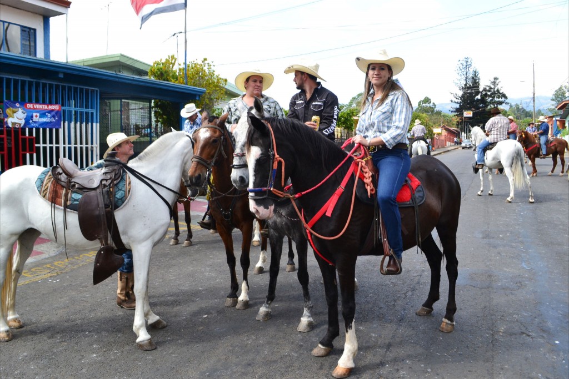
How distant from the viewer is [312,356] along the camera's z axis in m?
3.59

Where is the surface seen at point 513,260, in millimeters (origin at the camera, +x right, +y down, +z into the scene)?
(3556, 1103, 6309)

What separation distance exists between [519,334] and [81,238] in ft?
14.1

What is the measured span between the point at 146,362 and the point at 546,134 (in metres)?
20.3

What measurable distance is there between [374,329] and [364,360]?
62cm

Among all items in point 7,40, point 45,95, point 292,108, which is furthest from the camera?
point 7,40

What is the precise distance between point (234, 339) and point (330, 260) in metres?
1.29

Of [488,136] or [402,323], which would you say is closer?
[402,323]

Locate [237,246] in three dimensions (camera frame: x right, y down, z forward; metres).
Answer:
(-0.86, 1.03, 7.42)

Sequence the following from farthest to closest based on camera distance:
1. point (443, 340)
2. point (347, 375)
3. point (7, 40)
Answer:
point (7, 40) → point (443, 340) → point (347, 375)

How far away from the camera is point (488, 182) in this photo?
50.3 ft

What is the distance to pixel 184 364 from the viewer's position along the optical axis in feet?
11.4

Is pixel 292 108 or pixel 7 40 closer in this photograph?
pixel 292 108

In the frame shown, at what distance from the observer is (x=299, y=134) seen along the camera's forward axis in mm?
3256

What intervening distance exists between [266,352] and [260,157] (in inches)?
72.4

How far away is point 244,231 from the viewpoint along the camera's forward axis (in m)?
4.70

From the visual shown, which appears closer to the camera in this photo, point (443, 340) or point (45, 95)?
point (443, 340)

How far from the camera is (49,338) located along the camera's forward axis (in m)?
3.94

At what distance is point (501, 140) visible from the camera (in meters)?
12.2

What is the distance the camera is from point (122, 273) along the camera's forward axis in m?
4.58

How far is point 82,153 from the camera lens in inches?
416

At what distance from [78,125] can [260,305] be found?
758cm

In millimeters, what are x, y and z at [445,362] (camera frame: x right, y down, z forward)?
(1374, 1476, 3461)
